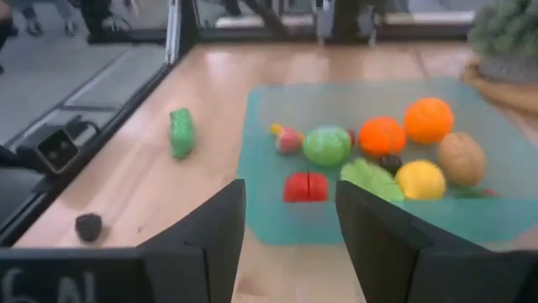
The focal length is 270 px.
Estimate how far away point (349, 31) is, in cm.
57.6
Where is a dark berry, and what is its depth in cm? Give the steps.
Position in the image: (88, 223)
Edges: (89, 214), (89, 241)
Span in the image = 241 − 214 = 27 px
Physical span ≈ 2.6 cm
Depth = focal length × physical span ÷ span in the image = 270 × 2.6 ÷ 27 = 26.0 cm
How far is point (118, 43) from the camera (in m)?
0.690
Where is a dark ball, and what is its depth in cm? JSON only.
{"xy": [391, 161], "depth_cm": 29.3}
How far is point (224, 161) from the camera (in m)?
0.342
